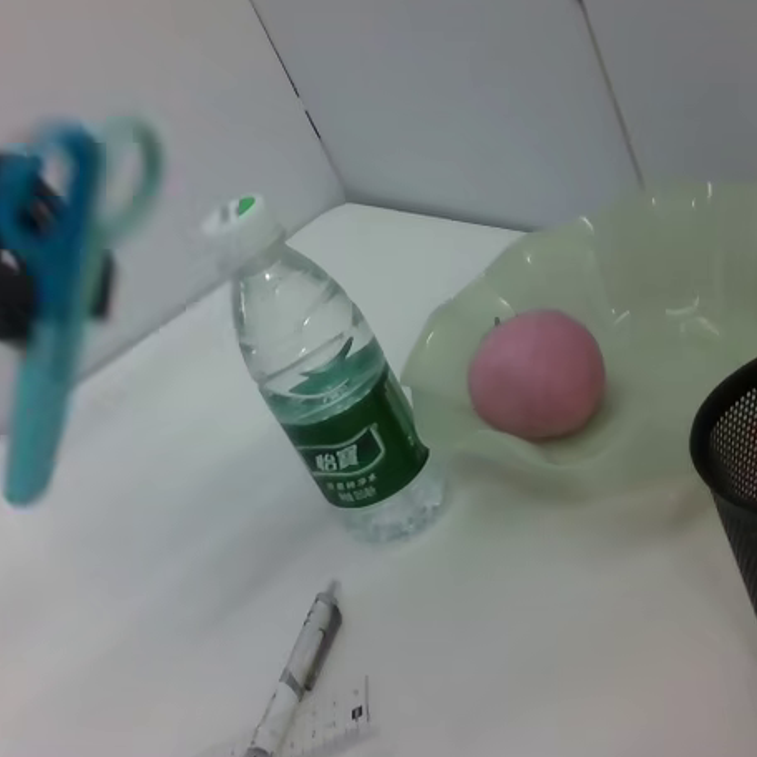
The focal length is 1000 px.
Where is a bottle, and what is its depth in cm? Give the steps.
Location: (317, 366)
Opposite edges: (230, 202), (409, 536)
Size in the image = √((409 - 230)² + (536 - 202)²) = 379 px
Real size ≈ 18.3 cm
Depth = focal length · real size / size in the image = 1000 · 18.3 / 379 = 48.3 cm
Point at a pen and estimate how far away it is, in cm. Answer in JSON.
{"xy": [321, 626], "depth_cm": 45.8}
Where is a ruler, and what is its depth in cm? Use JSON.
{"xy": [332, 717], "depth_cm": 42.2}
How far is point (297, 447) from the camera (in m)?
0.479
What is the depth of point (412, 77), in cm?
71.9
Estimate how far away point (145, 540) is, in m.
0.605
